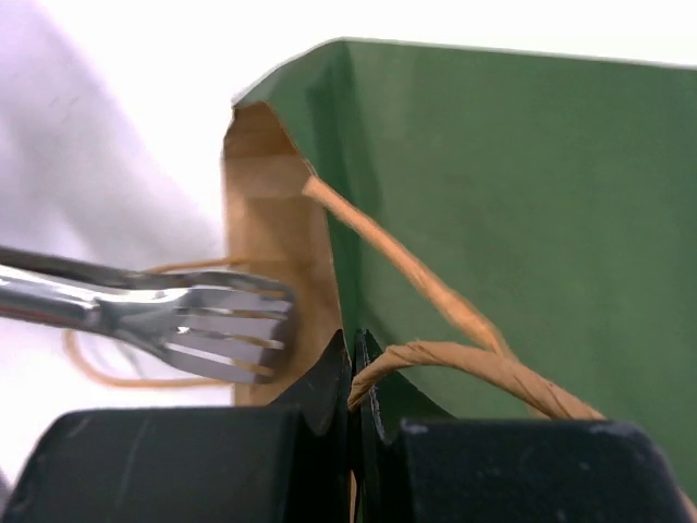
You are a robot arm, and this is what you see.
**How far back from the lens is point <206, 479>? [inches] Tell me briefly.**
In this image, the depth of point <206, 479> is roughly 1.2 inches.

**Find the depth of point <538, 39>. [inches] Tell me briefly.**
From the lens, point <538, 39> is about 13.3 inches away.

**What distance separates point <547, 245> from the camera? [inches] Tell me briefly.**
Point <547, 245> appears at a camera distance of 9.1 inches.

**Camera distance of point <307, 29>? [inches] Tell me briefly.**
Point <307, 29> is at a depth of 13.2 inches.

**Say the depth of point <445, 90>. [inches] Tell me briefly.**
The distance from the camera to point <445, 90> is 8.9 inches.

**Find the depth of point <635, 143>. [inches] Tell me briefly.**
Point <635, 143> is at a depth of 9.4 inches.

**Estimate how far point <547, 245> lies from point <536, 78> in the physical scene. [inches] Tell me briefly.**
Measured point to point, point <536, 78> and point <547, 245> are 3.6 inches apart.

